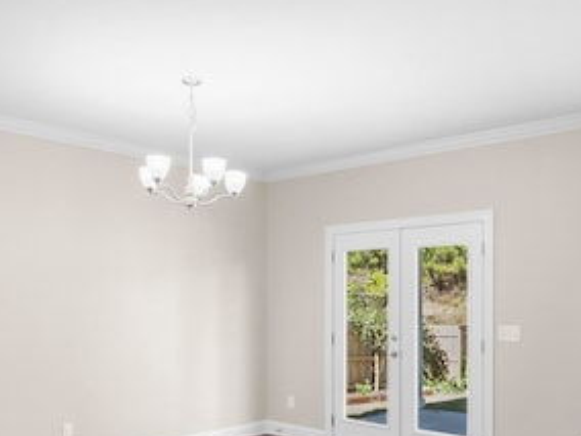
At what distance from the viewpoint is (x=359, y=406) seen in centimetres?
608

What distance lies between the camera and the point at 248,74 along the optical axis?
13.2ft

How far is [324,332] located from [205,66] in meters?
3.28

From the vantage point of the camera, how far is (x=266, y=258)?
6.97 metres

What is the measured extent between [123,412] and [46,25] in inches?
132

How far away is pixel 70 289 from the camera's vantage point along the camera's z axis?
5.21 metres

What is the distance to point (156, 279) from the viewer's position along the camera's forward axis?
5871 mm

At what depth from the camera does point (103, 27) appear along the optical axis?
3.35 meters

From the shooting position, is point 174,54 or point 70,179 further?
point 70,179

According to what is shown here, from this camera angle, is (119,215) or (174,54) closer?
(174,54)

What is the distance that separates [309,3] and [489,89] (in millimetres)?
1720

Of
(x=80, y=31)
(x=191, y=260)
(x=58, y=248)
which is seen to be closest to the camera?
(x=80, y=31)

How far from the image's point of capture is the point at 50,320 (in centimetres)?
504

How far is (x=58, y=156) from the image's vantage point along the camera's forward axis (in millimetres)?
5259

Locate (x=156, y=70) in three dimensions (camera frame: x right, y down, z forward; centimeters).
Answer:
(-78, -84, 395)

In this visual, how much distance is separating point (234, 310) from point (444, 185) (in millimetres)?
2380

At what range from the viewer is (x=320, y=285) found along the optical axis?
649cm

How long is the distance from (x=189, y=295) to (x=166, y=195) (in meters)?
0.95

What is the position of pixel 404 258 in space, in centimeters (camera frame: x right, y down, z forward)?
(100, 38, 589)

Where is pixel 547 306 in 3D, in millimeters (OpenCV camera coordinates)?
(1934, 674, 5001)

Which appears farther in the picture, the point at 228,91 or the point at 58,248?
the point at 58,248

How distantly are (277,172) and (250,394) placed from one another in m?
2.28

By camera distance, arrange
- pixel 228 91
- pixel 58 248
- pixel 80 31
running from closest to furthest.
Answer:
pixel 80 31, pixel 228 91, pixel 58 248
